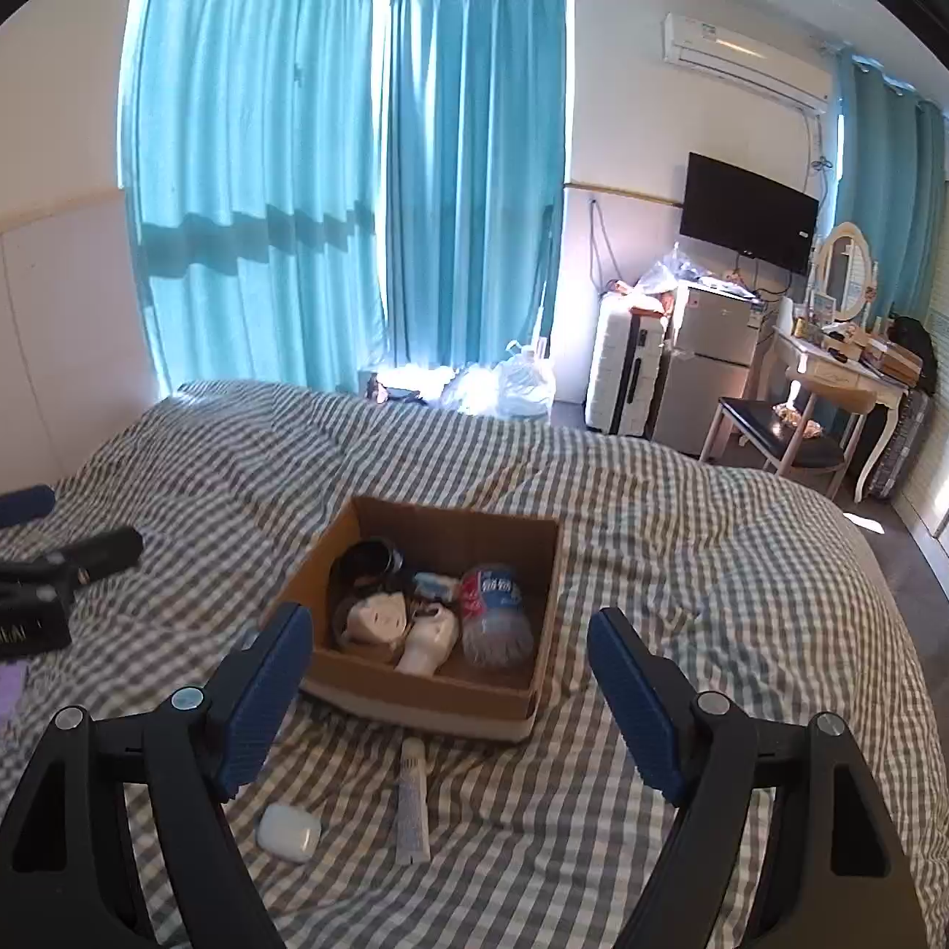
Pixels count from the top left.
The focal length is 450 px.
Does the plastic bottle @ (496,614) measure less than 40 millimeters from side to side?
Answer:
nope
From this vantage point, how far off is the white earbud case @ (290,831) in millimeters? No need to be exact. Reply in plain English.
Answer:
265 millimeters.
How far apart, point to point, are the small fridge @ (708,366) and the white tube @ (414,800) in millimeters? No need to be exact. Reply in plain English.
Answer:
That's roughly 1979 millimeters.
For this image, determine the depth of the cardboard box @ (423,694). Measure in millimeters. No need to be exact. Reply in plain English.
Answer:
It's roughly 301 millimeters from the lens.
Which has more distance from the camera: the plastic bottle @ (496,614) or the suitcase @ (624,377)? Reply in plain English.
Answer:
That would be the suitcase.
